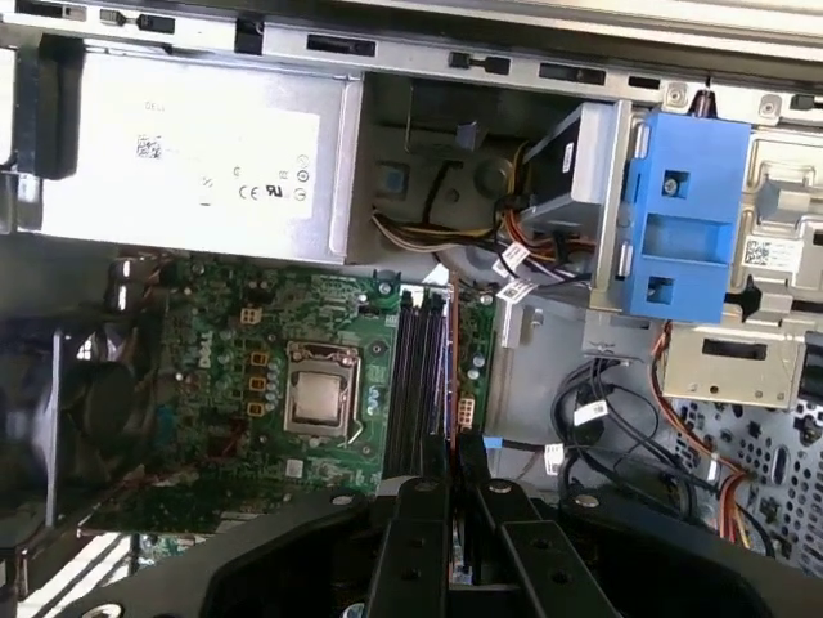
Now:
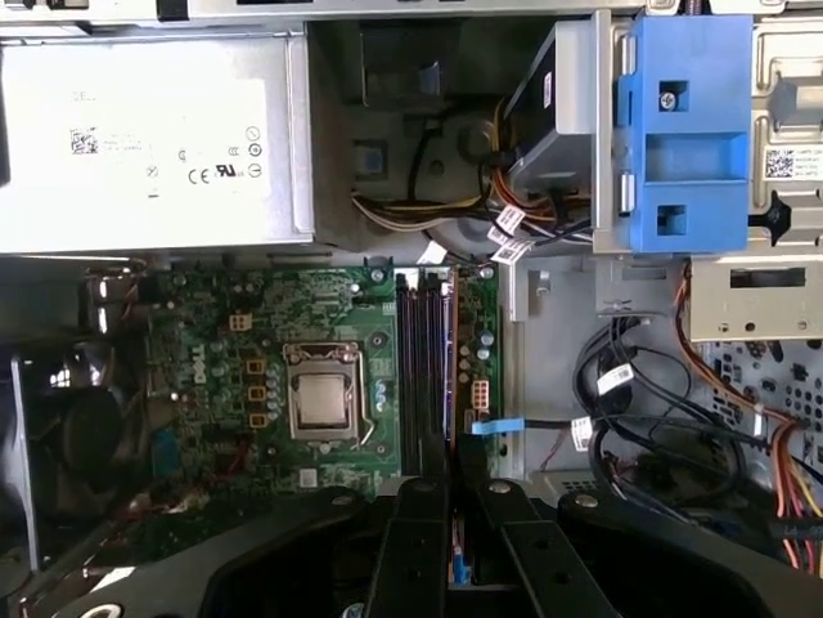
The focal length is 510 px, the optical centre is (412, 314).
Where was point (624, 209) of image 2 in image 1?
[620, 273]
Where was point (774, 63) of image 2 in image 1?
[764, 166]
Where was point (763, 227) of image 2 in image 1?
[736, 305]
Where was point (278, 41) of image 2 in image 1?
[337, 83]
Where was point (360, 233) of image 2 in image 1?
[373, 246]
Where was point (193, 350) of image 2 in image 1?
[202, 336]
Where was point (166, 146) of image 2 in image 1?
[223, 161]
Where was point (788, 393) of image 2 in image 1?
[742, 446]
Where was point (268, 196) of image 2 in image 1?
[309, 219]
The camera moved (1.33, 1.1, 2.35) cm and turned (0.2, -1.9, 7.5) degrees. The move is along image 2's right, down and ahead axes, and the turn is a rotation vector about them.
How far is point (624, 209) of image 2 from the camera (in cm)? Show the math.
In image 1: (620, 273)
Lens distortion: small
Corrected for the turn = (620, 273) rotated by (-0.2, 1.9, -7.5) degrees = (633, 246)
Shift in y = 246 - 209 = 37 px
Pixels from centre = 246 - 314 = -68 px
Depth = (focal length * move down - pixels from centre * move ahead) / shift = (510 * 1.1 - (-68) * 2.35) / 37 = (561 - (-159.8)) / 37 = 720.8 / 37 = 19.5 cm
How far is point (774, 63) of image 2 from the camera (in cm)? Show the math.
In image 1: (764, 166)
Lens distortion: small
Corrected for the turn = (764, 166) rotated by (-0.2, 1.9, -7.5) degrees = (766, 118)
Shift in y = 118 - 63 = 55 px
Pixels from centre = 118 - 314 = -196 px
Depth = (focal length * move down - pixels from centre * move ahead) / shift = (510 * 1.1 - (-196) * 2.35) / 55 = (561 - (-460.6)) / 55 = 1021.6 / 55 = 18.6 cm
